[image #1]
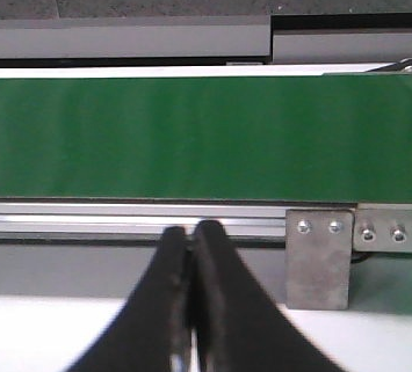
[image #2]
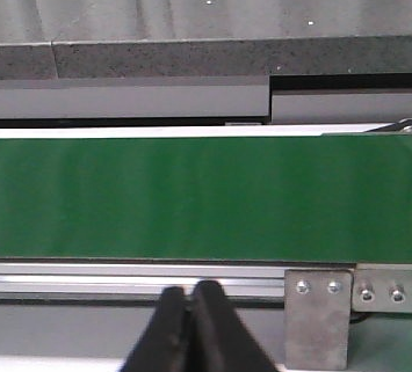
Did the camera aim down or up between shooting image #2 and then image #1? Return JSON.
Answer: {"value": "down"}
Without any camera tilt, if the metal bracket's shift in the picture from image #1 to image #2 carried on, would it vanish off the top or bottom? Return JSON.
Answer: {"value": "bottom"}
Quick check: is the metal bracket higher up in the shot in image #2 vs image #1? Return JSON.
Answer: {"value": "no"}
